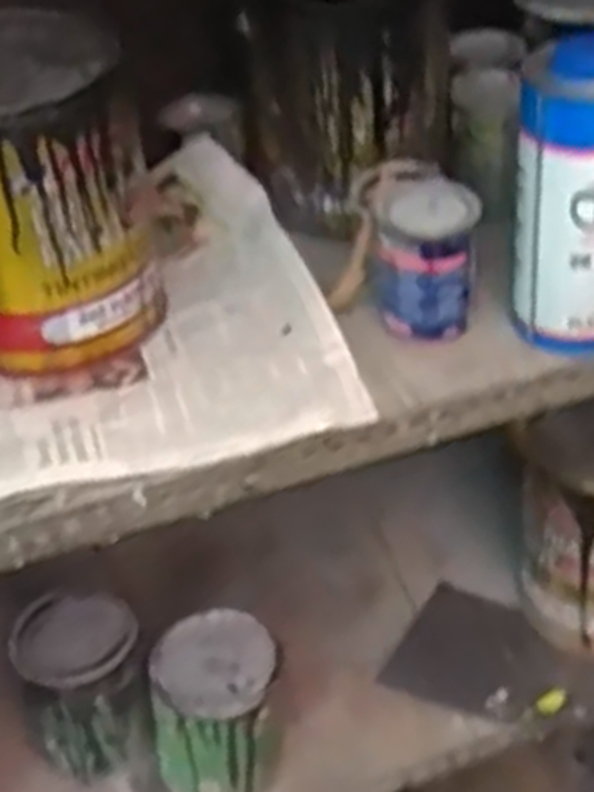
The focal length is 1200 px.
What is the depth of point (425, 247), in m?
0.833
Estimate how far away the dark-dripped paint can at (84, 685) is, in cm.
105.9
